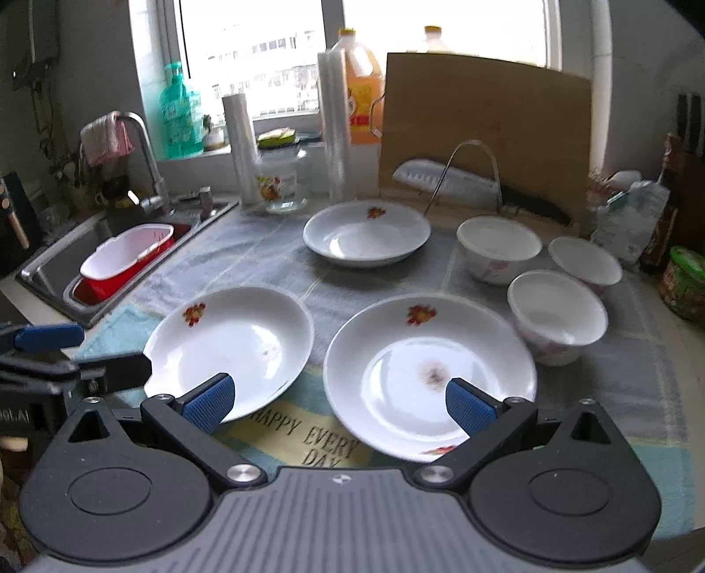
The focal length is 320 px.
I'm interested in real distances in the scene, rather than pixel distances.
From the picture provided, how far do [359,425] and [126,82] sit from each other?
1050 millimetres

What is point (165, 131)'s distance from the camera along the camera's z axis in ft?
2.45

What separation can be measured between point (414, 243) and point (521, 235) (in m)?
0.15

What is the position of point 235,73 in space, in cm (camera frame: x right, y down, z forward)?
(-29.4, -63.3, 71.1)

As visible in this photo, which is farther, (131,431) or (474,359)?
(474,359)

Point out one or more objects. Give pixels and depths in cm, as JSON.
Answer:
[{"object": "stained plate", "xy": [430, 375], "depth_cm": 27.7}]

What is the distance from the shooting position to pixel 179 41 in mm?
629

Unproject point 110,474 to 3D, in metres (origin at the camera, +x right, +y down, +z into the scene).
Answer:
(-0.045, 0.033, 0.045)

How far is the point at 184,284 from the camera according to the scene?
17.27 inches

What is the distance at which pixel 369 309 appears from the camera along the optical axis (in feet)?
1.04

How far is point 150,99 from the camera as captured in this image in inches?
26.71

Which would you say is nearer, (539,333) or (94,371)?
(94,371)

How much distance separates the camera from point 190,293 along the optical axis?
41.9cm

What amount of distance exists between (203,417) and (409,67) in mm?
569

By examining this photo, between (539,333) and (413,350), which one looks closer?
(539,333)

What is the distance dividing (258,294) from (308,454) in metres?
0.19

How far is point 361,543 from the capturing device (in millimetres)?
35

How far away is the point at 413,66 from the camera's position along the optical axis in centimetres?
43.3
